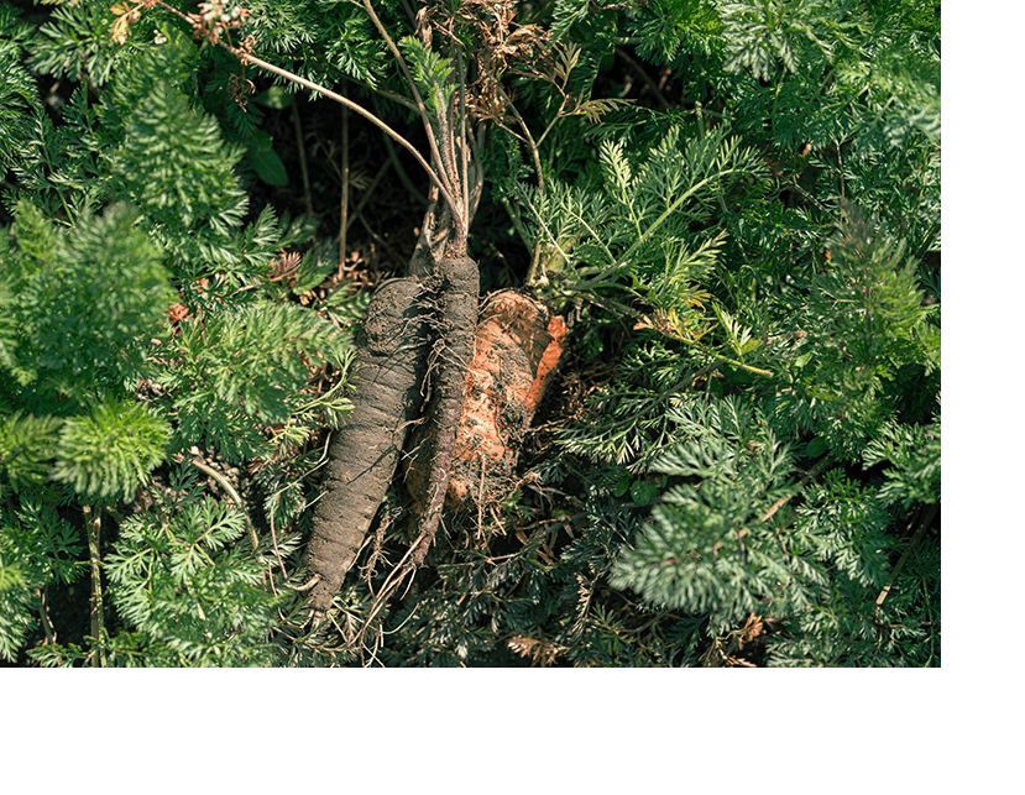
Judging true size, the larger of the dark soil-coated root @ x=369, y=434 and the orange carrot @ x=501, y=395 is the dark soil-coated root.
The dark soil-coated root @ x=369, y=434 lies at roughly 16 in from the camera.
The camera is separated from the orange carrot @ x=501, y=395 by 16 in.
